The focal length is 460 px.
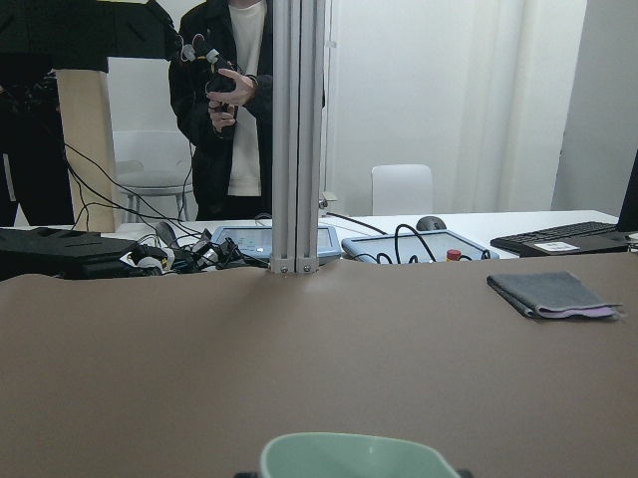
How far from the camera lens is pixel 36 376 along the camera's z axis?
410 millimetres

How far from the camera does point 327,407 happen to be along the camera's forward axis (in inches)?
15.02

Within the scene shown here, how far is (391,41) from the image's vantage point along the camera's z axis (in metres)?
2.58

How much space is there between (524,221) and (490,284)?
2.907 feet

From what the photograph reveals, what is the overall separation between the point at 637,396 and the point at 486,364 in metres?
0.13

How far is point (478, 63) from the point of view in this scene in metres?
2.65

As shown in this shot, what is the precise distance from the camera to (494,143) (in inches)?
103.87

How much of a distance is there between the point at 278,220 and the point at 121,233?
0.72m

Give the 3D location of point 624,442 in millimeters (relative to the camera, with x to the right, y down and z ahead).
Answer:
(234, 154, 353)

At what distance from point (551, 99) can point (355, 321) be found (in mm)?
2189

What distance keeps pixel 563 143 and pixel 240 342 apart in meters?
2.22

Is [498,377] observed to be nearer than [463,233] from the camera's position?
Yes

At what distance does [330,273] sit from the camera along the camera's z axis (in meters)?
0.67

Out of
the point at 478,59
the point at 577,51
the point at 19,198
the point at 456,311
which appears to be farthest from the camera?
the point at 478,59

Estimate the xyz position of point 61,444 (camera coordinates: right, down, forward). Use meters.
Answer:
(-0.186, 0.146, 0.332)

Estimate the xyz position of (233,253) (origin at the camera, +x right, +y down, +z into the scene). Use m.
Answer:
(-0.166, 0.023, 0.897)

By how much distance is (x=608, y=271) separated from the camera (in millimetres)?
726

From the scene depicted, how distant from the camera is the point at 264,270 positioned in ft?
2.19

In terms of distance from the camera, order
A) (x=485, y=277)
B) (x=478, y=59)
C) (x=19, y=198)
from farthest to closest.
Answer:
(x=478, y=59)
(x=19, y=198)
(x=485, y=277)

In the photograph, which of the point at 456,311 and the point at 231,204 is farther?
the point at 231,204

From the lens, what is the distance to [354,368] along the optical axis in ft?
1.44

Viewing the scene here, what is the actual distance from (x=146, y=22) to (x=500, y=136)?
2.11 metres

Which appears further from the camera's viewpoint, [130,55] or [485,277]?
[130,55]
